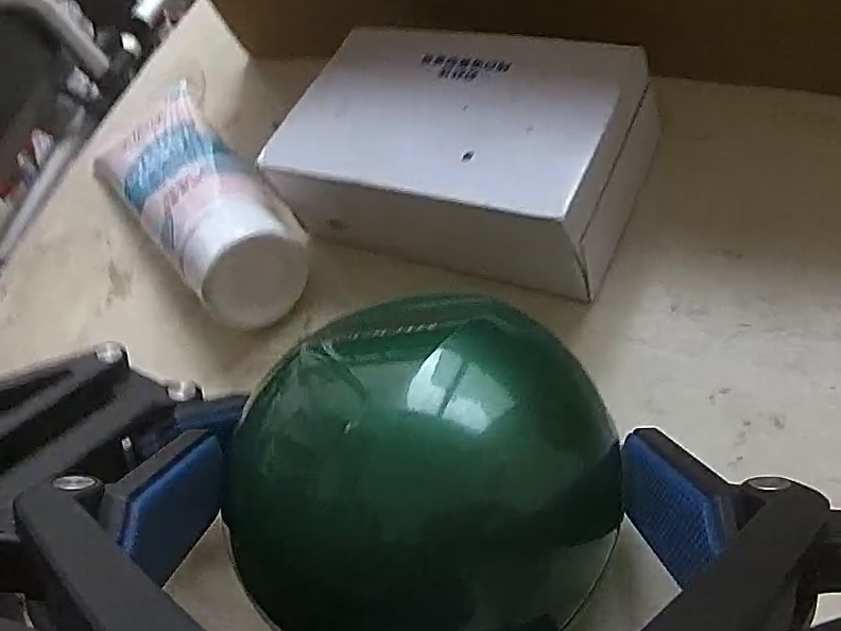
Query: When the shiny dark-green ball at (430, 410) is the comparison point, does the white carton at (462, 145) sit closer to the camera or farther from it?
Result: farther
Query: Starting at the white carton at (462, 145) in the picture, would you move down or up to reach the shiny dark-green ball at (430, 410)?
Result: down
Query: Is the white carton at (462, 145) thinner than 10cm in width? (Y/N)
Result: Y
